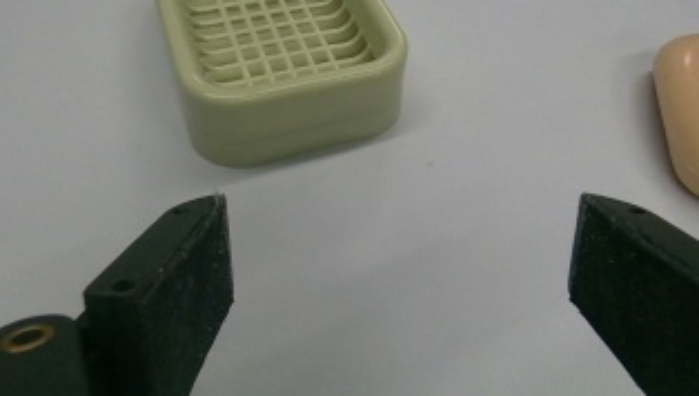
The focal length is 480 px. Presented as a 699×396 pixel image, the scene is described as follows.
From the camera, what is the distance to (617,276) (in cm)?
8.5

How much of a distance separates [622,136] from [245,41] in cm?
16.6

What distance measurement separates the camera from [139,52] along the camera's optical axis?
21.4 centimetres

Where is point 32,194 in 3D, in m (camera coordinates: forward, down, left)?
(0.171, -0.001, 0.113)

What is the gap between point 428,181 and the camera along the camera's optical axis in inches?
7.29

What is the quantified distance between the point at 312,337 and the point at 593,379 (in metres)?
0.087

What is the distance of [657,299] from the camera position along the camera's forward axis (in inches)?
2.96

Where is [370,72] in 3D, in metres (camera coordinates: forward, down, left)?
(0.170, -0.044, -0.008)

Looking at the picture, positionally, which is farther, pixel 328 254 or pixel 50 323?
pixel 328 254

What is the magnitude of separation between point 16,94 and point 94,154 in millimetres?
49

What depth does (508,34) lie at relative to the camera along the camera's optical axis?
0.238 metres

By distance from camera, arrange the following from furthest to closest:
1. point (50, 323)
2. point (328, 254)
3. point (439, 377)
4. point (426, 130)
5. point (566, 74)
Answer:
point (566, 74)
point (426, 130)
point (328, 254)
point (439, 377)
point (50, 323)

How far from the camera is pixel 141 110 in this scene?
196 mm

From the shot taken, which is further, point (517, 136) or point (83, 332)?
point (517, 136)

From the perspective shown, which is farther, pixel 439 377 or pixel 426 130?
pixel 426 130

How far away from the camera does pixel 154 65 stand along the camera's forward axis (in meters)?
0.211

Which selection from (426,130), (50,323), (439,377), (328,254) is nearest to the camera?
(50,323)

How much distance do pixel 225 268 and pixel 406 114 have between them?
128 millimetres

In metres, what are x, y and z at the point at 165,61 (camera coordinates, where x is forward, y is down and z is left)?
(0.213, -0.060, 0.081)

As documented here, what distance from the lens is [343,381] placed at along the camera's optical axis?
143 mm

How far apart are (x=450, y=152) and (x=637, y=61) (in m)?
0.119

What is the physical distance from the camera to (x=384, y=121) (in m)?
0.191

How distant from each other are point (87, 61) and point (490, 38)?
186 millimetres
